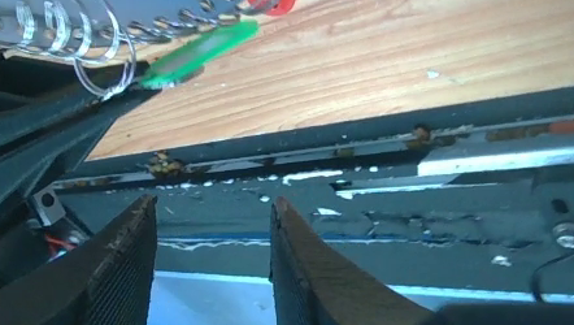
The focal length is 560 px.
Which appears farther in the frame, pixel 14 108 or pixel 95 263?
pixel 14 108

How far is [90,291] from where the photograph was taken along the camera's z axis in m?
0.08

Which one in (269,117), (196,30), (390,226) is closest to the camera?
(196,30)

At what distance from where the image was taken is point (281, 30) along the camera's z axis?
10.01 inches

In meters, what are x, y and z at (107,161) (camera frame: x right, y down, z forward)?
(-0.148, -0.001, 0.448)

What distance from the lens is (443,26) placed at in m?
0.22

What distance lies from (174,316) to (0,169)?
53.1 cm

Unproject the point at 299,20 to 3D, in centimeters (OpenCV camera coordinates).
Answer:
(0.5, -6.3, 24.6)

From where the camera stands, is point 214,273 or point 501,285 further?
point 214,273

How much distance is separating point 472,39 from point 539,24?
2.5 centimetres

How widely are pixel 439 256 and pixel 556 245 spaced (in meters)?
0.07

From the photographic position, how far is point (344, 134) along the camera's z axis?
0.33 meters

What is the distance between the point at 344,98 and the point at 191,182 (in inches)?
6.55

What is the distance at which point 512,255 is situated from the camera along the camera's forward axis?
322 millimetres

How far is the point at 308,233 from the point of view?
111 mm

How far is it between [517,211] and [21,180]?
0.24 m

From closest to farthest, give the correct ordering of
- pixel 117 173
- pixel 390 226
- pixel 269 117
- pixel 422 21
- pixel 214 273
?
pixel 422 21 → pixel 269 117 → pixel 390 226 → pixel 117 173 → pixel 214 273

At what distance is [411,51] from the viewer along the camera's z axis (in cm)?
23.9

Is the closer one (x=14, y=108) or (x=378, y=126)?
(x=14, y=108)

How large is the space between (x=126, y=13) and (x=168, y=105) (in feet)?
0.61

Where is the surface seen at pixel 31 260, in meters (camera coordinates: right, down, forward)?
(-0.263, 0.101, 0.559)

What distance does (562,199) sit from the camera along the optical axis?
0.27 metres

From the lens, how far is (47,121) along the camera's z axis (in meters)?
0.17
